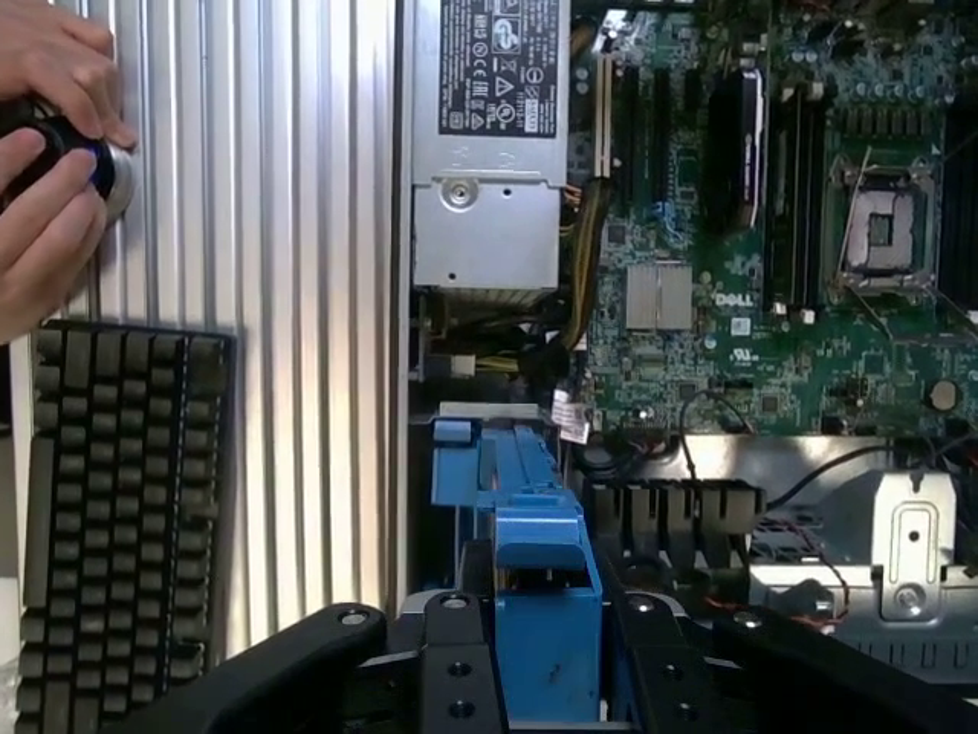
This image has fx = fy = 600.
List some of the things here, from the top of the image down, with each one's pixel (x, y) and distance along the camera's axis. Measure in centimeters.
- silver power supply: [491, 77], 25.5 cm
- green motherboard: [832, 311], 41.4 cm
- black keyboard: [127, 453], 39.1 cm

